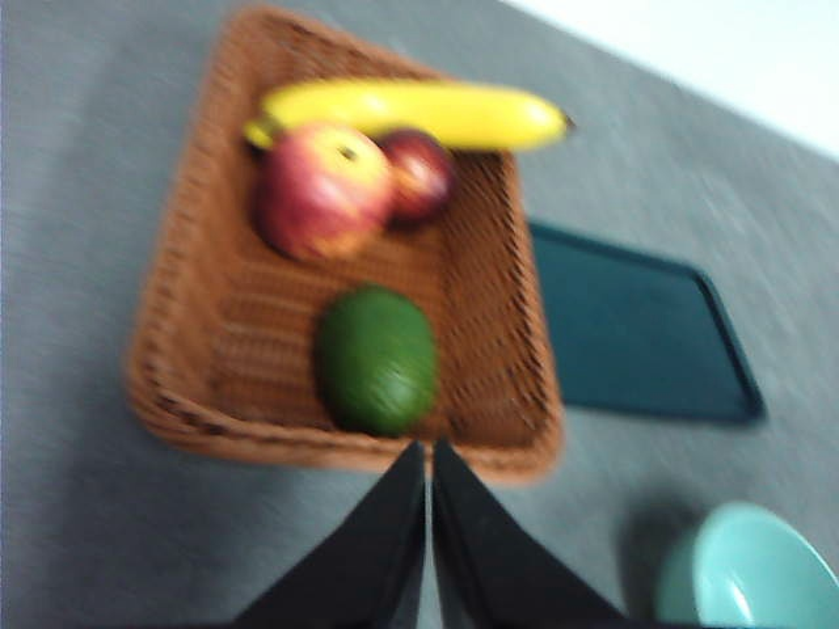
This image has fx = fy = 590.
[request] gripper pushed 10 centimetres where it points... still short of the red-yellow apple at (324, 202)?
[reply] Yes
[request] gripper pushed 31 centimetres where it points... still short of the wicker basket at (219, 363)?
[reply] No
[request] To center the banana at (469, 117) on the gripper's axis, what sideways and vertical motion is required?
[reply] Right 2 centimetres / up 6 centimetres
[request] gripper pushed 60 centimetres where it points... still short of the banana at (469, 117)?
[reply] No
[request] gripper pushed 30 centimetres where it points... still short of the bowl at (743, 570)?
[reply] No
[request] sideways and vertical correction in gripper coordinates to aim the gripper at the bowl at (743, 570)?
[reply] Right 19 centimetres / down 20 centimetres
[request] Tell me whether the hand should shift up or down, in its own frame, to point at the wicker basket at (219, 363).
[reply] Down
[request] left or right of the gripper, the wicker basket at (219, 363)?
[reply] Left
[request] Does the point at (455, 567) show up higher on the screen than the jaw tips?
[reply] No
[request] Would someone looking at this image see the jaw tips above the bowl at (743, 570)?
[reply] Yes
